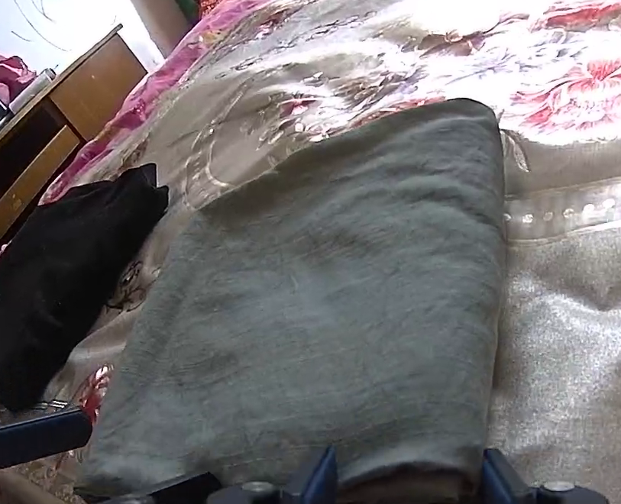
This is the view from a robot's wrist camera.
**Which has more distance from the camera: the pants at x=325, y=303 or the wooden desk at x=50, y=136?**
wooden desk

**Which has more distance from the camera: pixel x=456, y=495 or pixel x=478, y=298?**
pixel x=478, y=298

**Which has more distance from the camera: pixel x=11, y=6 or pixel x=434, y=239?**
pixel x=11, y=6

